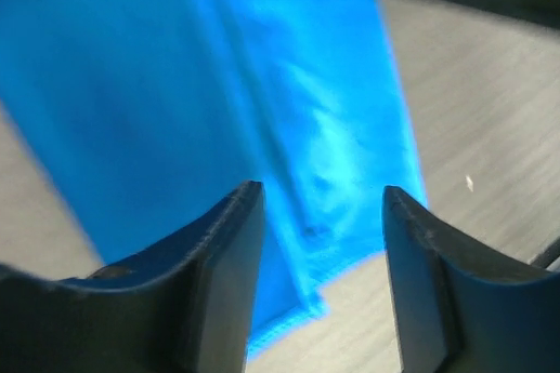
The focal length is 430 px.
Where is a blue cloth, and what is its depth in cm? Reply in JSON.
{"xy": [184, 37], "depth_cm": 15.9}
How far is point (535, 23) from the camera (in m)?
0.122
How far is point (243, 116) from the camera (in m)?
0.176
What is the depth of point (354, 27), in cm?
19.9
